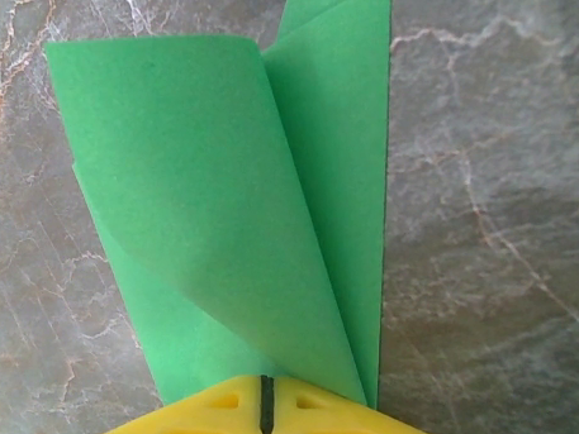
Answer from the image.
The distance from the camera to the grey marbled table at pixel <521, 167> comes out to 5.9cm.
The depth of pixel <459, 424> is 7.3cm.
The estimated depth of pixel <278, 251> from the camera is 7.0cm.
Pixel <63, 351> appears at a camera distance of 13.9cm.
